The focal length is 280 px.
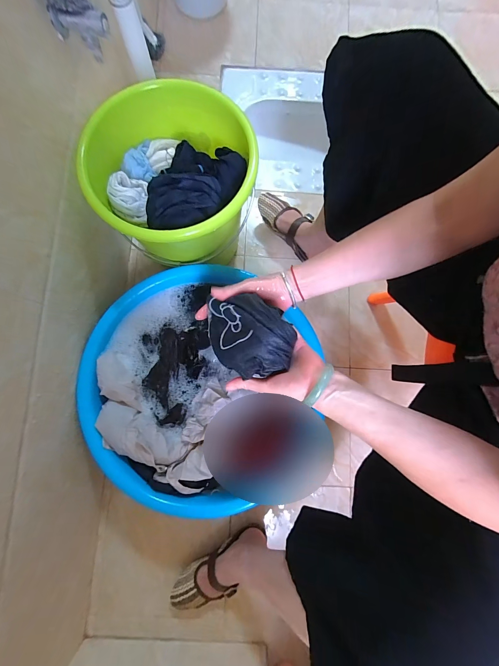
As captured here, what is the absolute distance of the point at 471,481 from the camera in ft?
0.873

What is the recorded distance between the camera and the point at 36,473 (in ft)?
1.499

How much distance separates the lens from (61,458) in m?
0.522

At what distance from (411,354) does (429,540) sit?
0.414 meters

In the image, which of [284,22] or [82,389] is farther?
[284,22]

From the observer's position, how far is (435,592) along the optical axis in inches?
16.94

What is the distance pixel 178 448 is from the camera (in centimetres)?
56.0

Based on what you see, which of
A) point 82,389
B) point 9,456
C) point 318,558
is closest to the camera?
point 9,456

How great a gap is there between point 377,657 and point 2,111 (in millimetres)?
839

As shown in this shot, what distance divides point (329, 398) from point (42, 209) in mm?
522

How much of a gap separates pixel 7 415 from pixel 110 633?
62.6 cm

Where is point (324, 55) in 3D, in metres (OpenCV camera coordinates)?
(0.237, -0.877, 0.878)

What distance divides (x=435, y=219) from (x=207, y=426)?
0.510m

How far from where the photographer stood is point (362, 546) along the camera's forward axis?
51.1cm

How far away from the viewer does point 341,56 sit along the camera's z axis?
0.353m

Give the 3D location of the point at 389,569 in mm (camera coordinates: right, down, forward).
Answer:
(237, 398, 468)

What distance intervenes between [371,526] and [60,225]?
822mm

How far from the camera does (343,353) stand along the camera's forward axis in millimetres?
765

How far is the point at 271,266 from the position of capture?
0.779 m

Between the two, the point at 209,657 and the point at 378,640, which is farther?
the point at 209,657

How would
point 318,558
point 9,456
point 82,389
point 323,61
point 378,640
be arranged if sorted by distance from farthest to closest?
point 323,61
point 82,389
point 318,558
point 9,456
point 378,640

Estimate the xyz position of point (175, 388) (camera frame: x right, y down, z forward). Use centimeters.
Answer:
(-15.7, 11.7, 59.0)

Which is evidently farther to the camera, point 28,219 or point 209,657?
point 209,657
